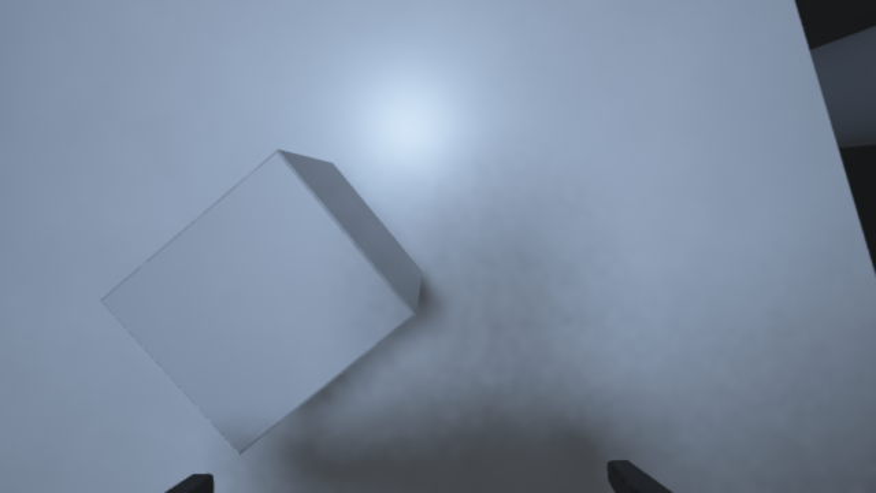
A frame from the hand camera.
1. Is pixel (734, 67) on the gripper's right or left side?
right
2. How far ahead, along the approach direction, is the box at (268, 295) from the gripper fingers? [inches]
about 0.6 inches
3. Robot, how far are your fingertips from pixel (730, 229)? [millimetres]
about 178 millimetres
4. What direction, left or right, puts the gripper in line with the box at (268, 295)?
left
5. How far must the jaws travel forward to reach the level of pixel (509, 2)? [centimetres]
about 8.7 centimetres
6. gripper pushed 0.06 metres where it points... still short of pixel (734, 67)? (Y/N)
Y
